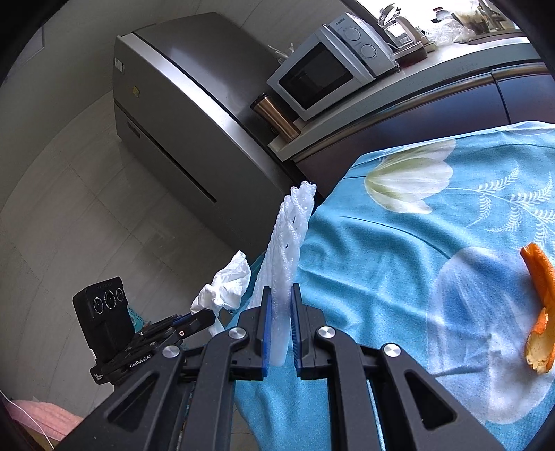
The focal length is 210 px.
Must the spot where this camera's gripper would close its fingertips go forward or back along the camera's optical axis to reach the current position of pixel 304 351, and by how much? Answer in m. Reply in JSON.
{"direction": "back", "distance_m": 0.060}

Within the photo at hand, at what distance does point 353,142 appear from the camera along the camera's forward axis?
0.548m

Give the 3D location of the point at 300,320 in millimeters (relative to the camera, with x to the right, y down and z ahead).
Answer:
(9, 33, 85)

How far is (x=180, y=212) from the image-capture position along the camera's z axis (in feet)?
4.718

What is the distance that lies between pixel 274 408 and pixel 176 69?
0.986 m

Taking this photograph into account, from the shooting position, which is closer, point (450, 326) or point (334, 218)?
point (450, 326)

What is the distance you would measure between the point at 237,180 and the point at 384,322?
822 mm

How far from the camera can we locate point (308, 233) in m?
0.338

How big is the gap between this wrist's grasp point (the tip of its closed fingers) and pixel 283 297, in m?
0.013

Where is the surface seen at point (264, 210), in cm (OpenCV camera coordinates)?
(-6.4, -13.4, 93.8)

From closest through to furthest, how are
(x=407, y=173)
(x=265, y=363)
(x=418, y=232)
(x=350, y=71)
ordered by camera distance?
(x=265, y=363) → (x=418, y=232) → (x=407, y=173) → (x=350, y=71)

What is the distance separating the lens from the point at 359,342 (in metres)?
0.153

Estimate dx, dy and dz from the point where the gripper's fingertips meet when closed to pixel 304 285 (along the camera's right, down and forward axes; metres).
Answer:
(0.031, 0.020, 0.130)

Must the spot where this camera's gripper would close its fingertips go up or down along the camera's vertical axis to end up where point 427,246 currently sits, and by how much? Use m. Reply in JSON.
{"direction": "up", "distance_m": 0.031}

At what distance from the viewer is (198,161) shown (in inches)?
34.97

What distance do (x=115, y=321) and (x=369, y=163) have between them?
460 mm

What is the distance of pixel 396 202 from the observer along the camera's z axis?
230mm

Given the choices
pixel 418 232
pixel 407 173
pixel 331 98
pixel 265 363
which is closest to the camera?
pixel 265 363

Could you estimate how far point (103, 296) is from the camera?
0.584 ft

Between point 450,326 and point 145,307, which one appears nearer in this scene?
point 450,326

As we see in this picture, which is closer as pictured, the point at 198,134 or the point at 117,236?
the point at 198,134

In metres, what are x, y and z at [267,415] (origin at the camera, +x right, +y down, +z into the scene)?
(-0.011, 0.166, 0.151)

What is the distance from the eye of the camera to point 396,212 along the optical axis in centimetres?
22.0

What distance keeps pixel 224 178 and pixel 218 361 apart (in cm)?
91.8

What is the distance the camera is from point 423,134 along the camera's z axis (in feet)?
1.311

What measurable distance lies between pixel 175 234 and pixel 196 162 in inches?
27.24
